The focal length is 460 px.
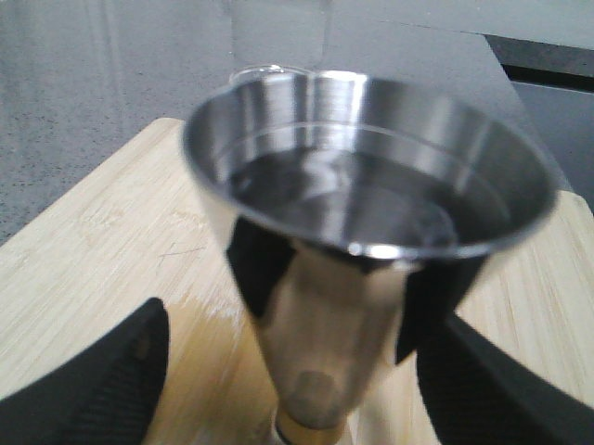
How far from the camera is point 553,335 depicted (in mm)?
187

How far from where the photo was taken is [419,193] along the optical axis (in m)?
0.097

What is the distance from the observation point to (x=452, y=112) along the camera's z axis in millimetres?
92

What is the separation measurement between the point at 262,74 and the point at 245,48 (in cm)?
8.0

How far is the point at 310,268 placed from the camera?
0.062 meters

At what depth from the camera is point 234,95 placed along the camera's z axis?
7.0 cm

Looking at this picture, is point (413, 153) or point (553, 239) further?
point (553, 239)

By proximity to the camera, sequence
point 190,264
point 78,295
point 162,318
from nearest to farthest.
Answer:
point 162,318 → point 78,295 → point 190,264

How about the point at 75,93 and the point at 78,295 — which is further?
the point at 75,93

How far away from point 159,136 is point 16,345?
0.532 ft

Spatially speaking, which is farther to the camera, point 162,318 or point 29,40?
point 29,40

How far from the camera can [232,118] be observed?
0.071 meters

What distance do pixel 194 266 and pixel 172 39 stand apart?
0.397 m

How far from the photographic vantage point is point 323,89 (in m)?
0.081

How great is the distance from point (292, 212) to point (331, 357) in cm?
2.8

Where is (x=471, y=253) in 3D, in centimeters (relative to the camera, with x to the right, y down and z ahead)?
(2.6, 0.7, 6.9)

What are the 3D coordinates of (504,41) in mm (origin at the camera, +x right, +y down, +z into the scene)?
(307, -241, 685)

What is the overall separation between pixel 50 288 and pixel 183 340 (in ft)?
0.198

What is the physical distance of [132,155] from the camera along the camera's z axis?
0.273m

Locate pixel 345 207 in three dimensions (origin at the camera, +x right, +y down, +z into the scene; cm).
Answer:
(1.0, 0.1, 9.5)

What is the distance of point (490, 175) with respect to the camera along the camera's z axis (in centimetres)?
9.2

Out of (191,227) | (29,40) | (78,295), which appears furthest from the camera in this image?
(29,40)

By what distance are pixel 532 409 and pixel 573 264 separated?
180mm
